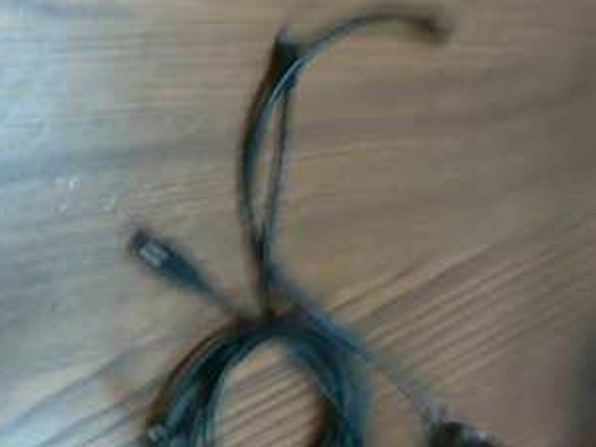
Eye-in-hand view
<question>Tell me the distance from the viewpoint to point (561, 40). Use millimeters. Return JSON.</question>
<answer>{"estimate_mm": 464}</answer>
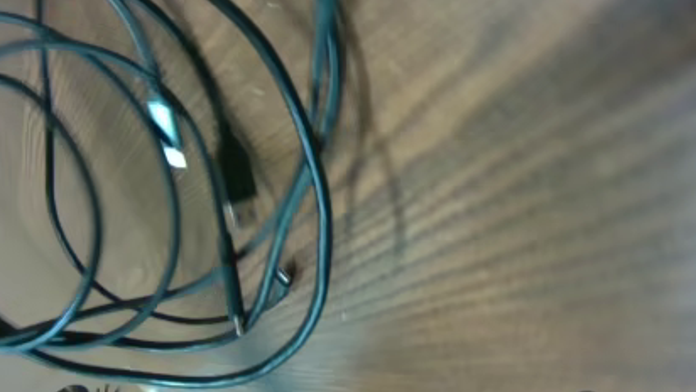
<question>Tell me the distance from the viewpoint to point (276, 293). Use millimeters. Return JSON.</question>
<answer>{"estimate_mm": 321}</answer>
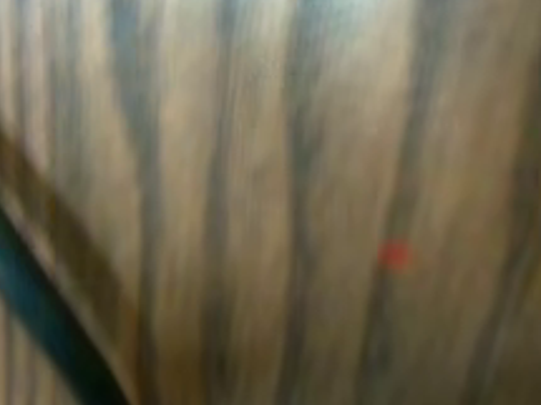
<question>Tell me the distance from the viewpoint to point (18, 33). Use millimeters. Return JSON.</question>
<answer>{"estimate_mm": 79}</answer>
